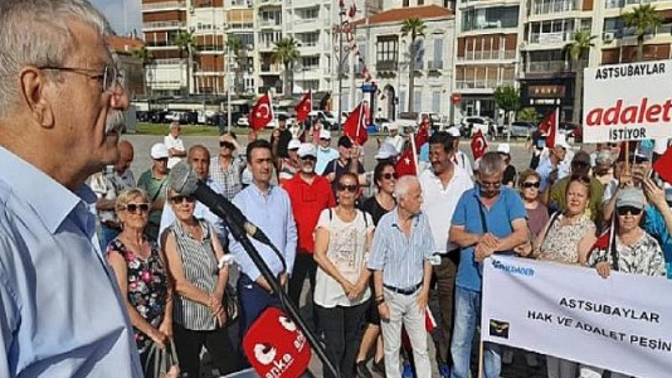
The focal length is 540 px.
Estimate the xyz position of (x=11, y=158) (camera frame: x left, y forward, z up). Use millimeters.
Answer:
(677, 1121, 64)

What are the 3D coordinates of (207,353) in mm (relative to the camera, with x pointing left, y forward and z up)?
(1212, 5092, -1543)

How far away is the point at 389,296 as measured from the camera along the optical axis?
168 inches

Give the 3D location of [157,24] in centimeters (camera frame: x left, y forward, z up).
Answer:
(2344, 7063, 2162)

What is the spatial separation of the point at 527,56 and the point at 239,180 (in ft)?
160

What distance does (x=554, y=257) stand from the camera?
4424 mm

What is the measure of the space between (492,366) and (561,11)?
5047cm

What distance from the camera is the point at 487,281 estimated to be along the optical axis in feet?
14.1

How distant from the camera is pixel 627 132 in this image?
4.72 meters

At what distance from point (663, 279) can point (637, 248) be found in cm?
31

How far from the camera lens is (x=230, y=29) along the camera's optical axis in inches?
2632

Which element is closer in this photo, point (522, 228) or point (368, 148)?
point (522, 228)

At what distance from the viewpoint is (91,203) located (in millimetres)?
1489

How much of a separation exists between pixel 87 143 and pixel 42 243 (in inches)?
11.1

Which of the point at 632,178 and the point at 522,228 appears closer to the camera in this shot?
the point at 522,228

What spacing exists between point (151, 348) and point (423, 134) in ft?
29.4

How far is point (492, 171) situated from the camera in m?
4.25

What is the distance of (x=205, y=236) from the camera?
159 inches

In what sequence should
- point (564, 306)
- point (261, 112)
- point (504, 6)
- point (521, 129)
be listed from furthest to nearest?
point (504, 6) → point (521, 129) → point (261, 112) → point (564, 306)

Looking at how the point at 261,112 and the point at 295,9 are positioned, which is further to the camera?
the point at 295,9

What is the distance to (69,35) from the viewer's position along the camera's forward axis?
1215 millimetres

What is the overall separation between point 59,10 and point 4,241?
0.56 metres

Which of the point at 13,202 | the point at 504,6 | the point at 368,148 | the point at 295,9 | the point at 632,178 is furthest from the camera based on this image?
the point at 295,9
